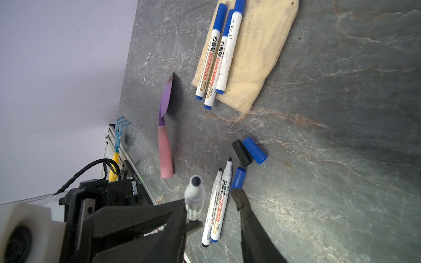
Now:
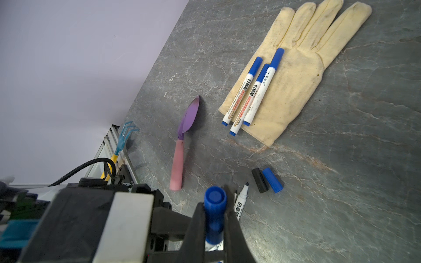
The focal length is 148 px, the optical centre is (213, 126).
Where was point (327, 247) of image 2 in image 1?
[321, 215]
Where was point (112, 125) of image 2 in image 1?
[109, 125]
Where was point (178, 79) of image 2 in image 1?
[152, 59]
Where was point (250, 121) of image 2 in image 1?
[223, 87]
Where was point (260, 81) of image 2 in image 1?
[227, 34]
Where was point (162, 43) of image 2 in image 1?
[131, 23]
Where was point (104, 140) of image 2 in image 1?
[107, 140]
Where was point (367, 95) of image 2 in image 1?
[362, 11]
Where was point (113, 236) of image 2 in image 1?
out of view
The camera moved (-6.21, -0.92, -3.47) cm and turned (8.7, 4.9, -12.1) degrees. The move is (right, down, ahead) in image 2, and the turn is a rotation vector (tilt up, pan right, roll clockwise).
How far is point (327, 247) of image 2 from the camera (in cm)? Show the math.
Same point in image 1: (321, 215)
Lens distortion: small, but non-square pixels can throw off triangulation
Depth ≈ 17.7 cm
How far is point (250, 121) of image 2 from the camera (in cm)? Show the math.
Same point in image 1: (223, 87)
Lens distortion: small
Without the rotation = (223, 87) rotated by (-8.7, -4.9, 12.1) degrees = (216, 112)
Disparity in x = 216 − 250 = -34 px
Pixels from centre = 216 − 213 = 3 px
Depth = (focal length × move right − pixels from centre × move ahead) / disparity = (148 × (-6.21) − 3 × (-3.47)) / (-34) = (-919.08 − (-10.41)) / (-34) = -908.67 / (-34) = 26.7 cm
